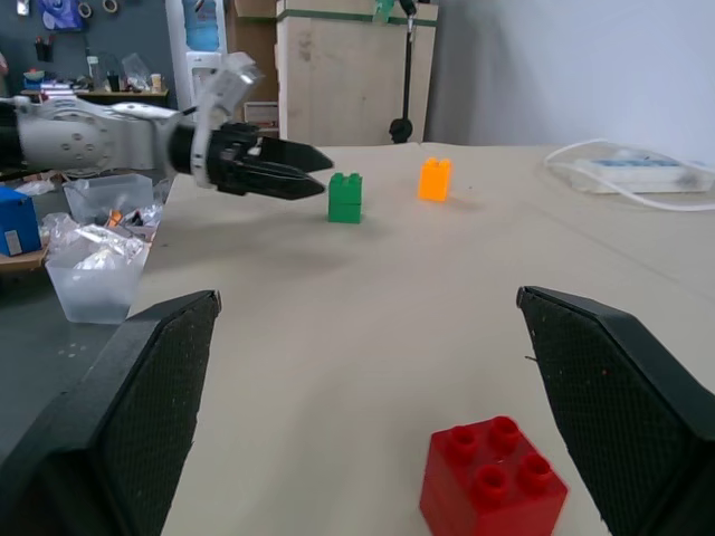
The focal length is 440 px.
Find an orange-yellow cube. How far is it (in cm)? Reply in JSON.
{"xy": [436, 178], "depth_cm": 49.6}
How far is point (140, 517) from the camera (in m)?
0.062
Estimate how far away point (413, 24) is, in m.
1.250
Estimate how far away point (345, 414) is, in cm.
20.8
